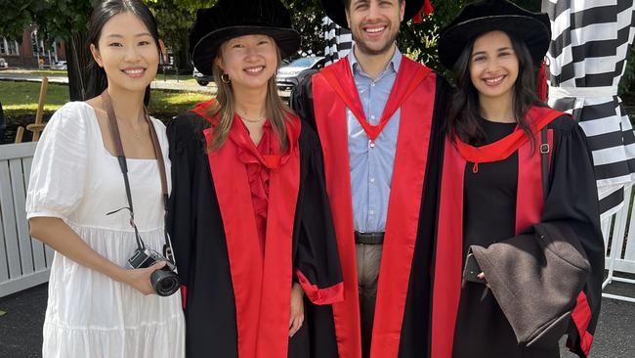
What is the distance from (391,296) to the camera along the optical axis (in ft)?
8.26

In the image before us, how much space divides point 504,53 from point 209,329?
170cm

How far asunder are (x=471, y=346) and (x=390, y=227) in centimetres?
63

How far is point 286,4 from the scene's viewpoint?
695 centimetres

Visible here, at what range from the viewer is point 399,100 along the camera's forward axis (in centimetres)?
249

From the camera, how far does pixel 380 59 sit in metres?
2.54

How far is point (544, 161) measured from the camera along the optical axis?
2.20m

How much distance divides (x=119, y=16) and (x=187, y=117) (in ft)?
1.64

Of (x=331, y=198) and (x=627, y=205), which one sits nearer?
(x=331, y=198)

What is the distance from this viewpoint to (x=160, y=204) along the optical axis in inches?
75.9

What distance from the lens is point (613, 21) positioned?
2725 mm

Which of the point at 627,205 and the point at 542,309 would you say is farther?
the point at 627,205

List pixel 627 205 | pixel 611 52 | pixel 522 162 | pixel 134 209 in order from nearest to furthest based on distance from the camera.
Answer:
pixel 134 209
pixel 522 162
pixel 611 52
pixel 627 205

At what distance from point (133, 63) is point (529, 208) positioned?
1.66 m

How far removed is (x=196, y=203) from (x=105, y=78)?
0.60m

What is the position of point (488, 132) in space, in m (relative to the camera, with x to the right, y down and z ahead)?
(0.74, -0.20, 2.29)

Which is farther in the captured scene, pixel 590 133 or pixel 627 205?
pixel 627 205

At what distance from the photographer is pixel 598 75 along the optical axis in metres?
2.81

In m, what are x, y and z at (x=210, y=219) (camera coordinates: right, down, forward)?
(-0.44, 0.17, 2.17)

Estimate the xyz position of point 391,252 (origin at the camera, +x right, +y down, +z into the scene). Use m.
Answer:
(0.34, 0.34, 2.47)

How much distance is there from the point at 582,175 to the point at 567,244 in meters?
0.32

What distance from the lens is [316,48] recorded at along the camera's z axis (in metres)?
12.5

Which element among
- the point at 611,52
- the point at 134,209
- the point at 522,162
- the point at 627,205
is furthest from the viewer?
the point at 627,205
